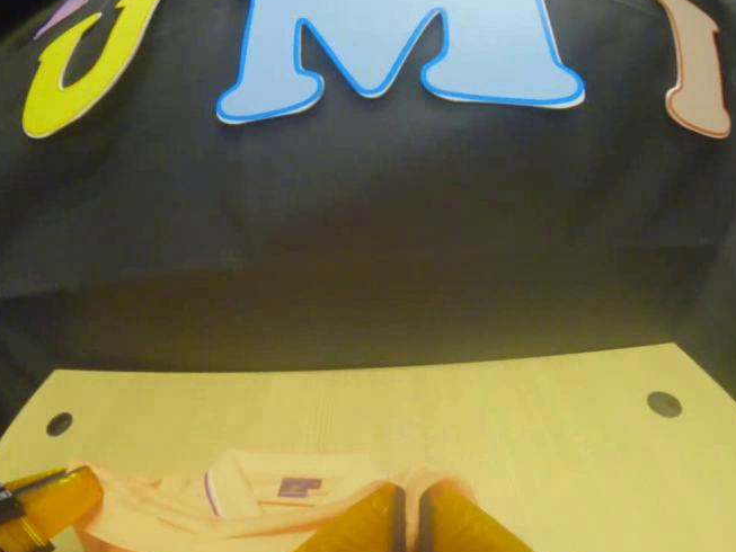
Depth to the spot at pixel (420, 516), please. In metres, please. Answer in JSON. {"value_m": 0.095}
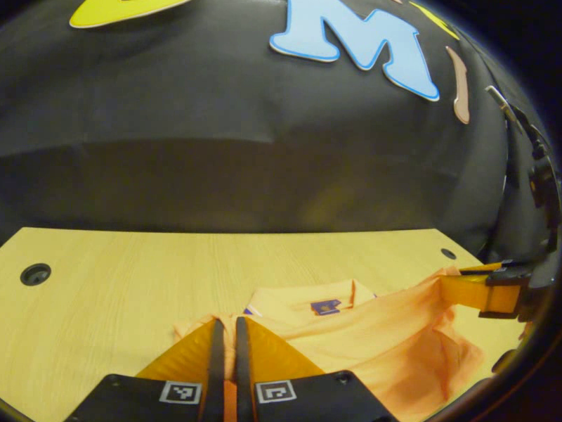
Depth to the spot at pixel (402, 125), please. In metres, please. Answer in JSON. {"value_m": 0.399}
